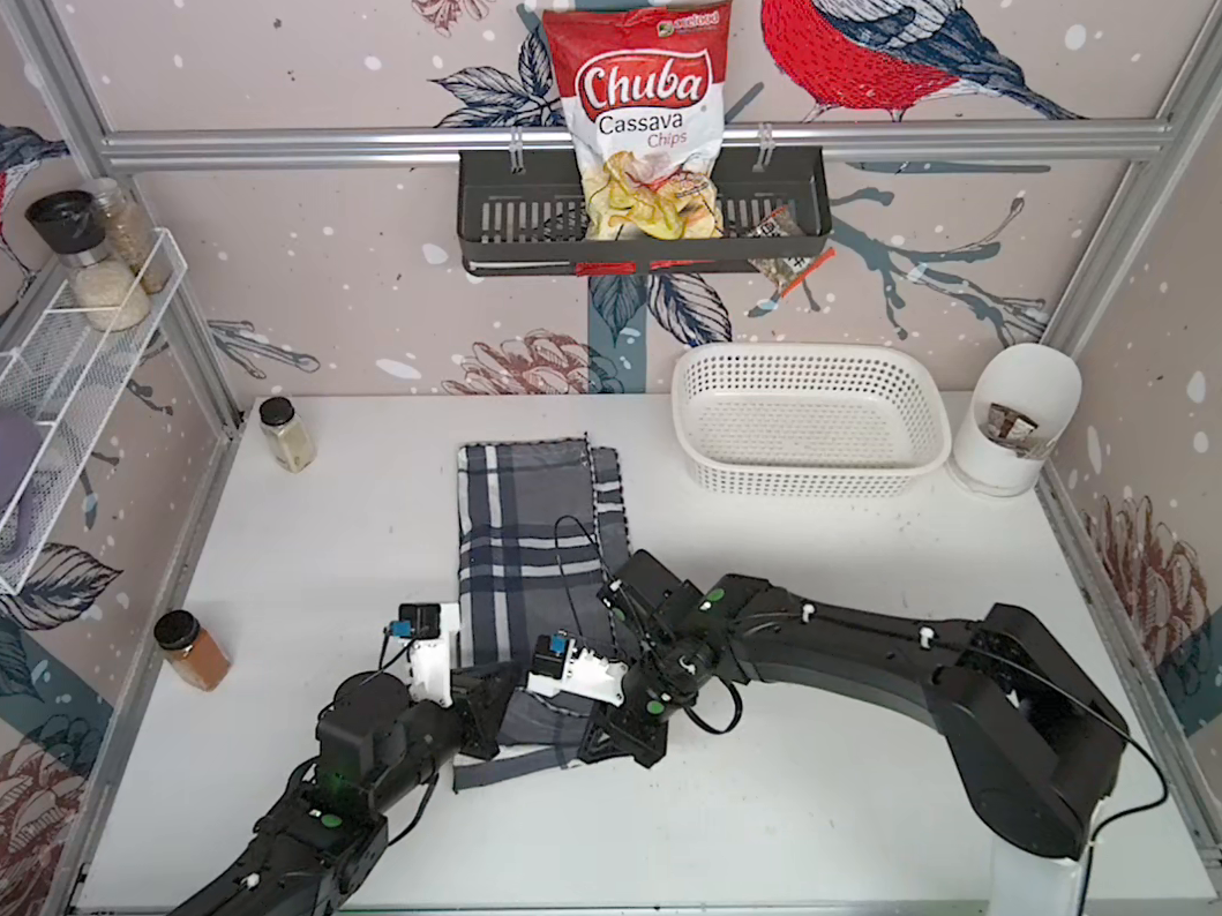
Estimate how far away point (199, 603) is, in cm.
104.9
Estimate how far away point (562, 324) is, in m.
1.19
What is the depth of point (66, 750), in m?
0.91
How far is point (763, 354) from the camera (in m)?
1.21
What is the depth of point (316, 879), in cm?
59.3
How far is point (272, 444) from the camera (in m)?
1.13
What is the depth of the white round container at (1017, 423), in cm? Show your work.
Opposite edges: (998, 500), (1036, 346)
Actual size ≈ 20.4 cm
Apparent size = √((1036 - 998)² + (500 - 346)²) = 159 px
Focal length ≈ 840 px
Distance from the camera = focal length · actual size / apparent size = 840 · 20.4 / 159 = 107.8 cm
